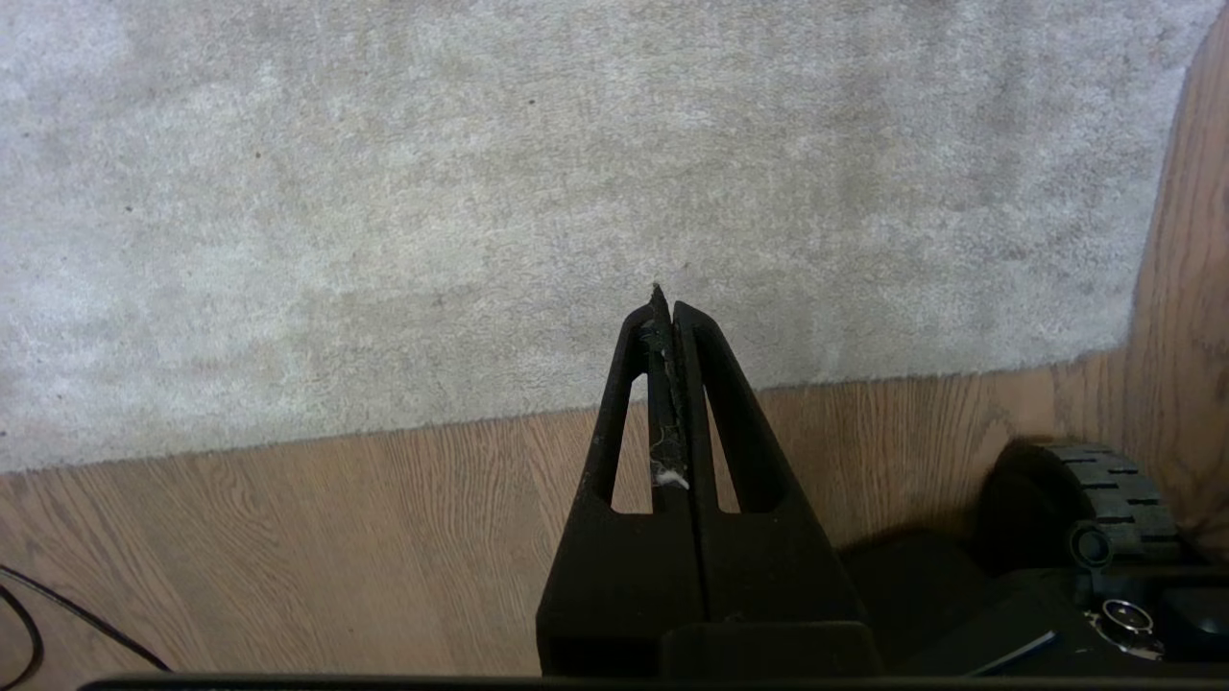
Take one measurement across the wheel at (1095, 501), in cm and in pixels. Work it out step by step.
Real size ~ 13.8 cm
Edge pixels: (978, 508), (1160, 498)
Size in pixels = sqrt((1160 - 978)**2 + (508 - 498)**2) = 182 px
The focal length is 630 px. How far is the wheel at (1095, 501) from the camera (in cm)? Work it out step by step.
Depth = focal length * real size / size in pixels = 630 * 13.8 / 182 = 47.8 cm
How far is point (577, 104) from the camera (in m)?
0.420
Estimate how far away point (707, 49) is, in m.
0.403
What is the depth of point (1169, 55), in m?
0.389
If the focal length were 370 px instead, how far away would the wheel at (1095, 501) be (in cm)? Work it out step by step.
Depth = focal length * real size / size in pixels = 370 * 13.8 / 182 = 28.1 cm
